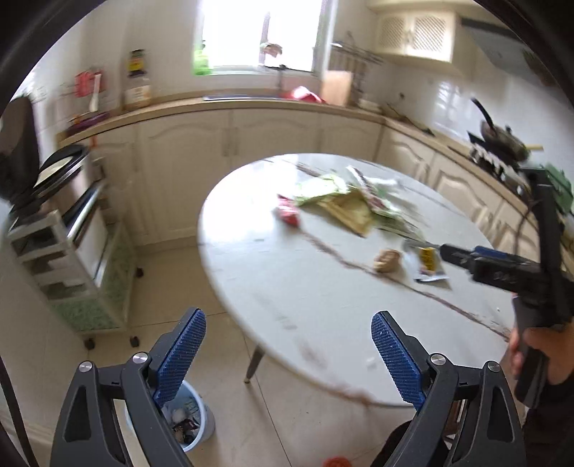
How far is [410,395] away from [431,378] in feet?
0.035

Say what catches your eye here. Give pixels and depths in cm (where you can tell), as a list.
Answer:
- pan (502, 144)
- appliance (68, 230)
- blue trash bin (190, 420): 59.4 cm
- silver wrapper (429, 264): 31.3 cm

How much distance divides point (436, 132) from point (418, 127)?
0.155 m

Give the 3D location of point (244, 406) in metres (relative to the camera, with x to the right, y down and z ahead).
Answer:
(-0.185, 0.590, 0.736)

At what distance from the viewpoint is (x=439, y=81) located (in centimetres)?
113.1

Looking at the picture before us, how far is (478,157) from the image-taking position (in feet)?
2.713

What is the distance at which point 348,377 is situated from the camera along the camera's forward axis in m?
0.185

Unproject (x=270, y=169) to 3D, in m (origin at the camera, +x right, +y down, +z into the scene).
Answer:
(-0.049, -0.188, 0.494)

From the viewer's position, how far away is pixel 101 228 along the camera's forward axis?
2.221 ft

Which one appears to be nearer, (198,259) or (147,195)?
(147,195)

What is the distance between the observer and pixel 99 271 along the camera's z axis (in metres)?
0.635

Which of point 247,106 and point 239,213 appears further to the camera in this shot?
point 247,106

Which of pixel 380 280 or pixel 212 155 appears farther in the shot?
pixel 212 155

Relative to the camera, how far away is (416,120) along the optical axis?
1.483 meters

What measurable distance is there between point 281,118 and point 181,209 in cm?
67.8

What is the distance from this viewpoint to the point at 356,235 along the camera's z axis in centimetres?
34.5

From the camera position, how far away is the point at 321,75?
4.441ft

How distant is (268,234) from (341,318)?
0.512 feet
